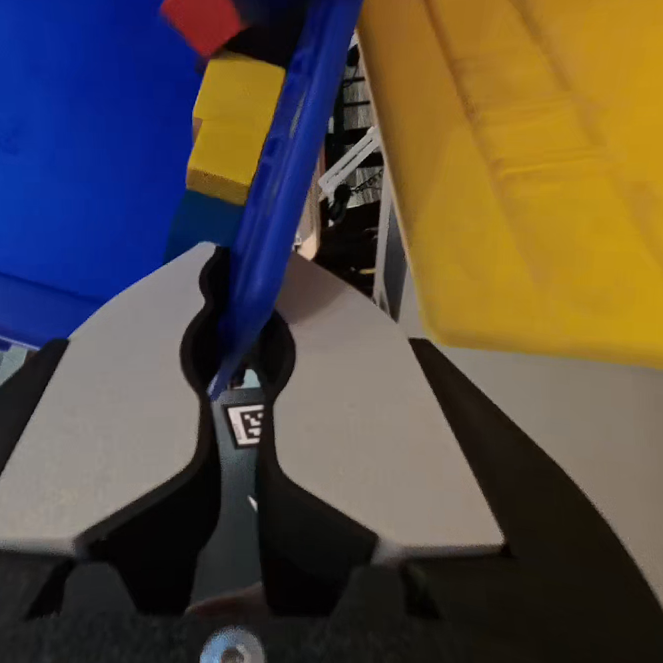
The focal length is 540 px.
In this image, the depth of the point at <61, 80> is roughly 18.2 cm.
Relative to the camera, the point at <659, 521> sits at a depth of 24.2 cm.
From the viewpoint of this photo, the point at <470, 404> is 8.8 cm away.
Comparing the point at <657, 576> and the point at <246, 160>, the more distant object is the point at <657, 576>.
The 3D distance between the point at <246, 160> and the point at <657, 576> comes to 23.2 cm.
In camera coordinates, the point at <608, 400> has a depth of 26.8 cm.
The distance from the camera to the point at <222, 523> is 128.4 cm.
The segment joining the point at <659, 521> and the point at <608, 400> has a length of 5.1 cm.
